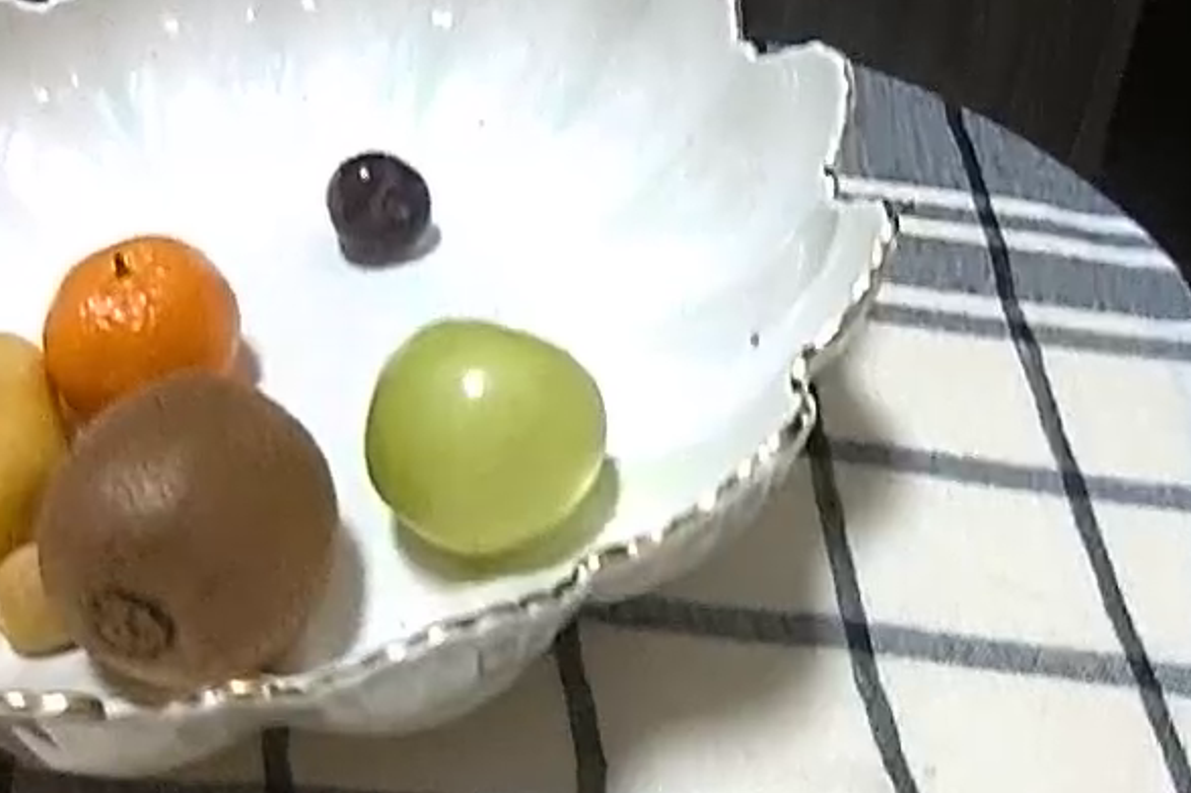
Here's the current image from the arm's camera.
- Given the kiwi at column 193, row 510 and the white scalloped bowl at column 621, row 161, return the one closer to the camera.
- the kiwi
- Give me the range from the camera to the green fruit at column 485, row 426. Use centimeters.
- 23.6 cm
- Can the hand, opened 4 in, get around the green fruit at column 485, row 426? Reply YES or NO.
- YES
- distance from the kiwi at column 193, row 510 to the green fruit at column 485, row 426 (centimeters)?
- 5.8 cm
